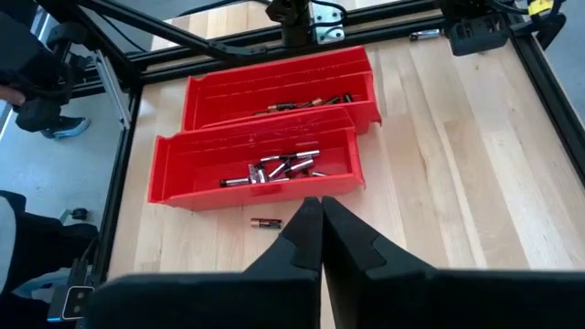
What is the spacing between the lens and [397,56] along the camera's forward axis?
546mm

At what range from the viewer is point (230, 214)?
0.481 meters

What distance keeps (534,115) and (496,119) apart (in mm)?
52

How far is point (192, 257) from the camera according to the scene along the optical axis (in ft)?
1.522

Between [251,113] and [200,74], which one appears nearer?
[251,113]

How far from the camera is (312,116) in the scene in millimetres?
420

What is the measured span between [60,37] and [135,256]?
35.7 cm

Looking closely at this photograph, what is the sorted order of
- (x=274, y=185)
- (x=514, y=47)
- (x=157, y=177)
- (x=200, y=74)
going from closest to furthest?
(x=274, y=185) → (x=157, y=177) → (x=514, y=47) → (x=200, y=74)

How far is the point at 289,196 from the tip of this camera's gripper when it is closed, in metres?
0.334

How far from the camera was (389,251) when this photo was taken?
0.066 m

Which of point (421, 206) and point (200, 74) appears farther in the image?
point (200, 74)

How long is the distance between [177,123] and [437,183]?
18.67 inches

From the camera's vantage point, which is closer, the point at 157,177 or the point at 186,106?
the point at 157,177

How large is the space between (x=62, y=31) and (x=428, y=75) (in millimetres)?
594

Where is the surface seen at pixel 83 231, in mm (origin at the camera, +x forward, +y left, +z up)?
(500, 352, -115)

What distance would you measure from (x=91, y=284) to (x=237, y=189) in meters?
0.300

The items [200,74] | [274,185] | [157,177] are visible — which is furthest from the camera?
[200,74]

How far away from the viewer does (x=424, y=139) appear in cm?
47.0

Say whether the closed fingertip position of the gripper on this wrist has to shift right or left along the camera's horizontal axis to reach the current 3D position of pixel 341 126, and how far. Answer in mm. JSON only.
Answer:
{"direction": "right", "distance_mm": 64}

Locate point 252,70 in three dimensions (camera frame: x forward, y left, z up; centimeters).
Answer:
(48.1, 6.2, 15.0)

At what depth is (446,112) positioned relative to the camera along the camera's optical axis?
48.1cm

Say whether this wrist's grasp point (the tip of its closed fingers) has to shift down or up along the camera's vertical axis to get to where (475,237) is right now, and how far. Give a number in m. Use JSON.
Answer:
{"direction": "down", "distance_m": 0.081}

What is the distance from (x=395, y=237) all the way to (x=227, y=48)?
452 millimetres

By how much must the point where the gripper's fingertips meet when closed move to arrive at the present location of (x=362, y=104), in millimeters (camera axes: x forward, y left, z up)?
(296, -86, 99)

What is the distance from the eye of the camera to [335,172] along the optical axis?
1.555 feet

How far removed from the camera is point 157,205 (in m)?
0.515

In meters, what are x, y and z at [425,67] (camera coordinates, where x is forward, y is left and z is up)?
(0.524, -0.238, 0.171)
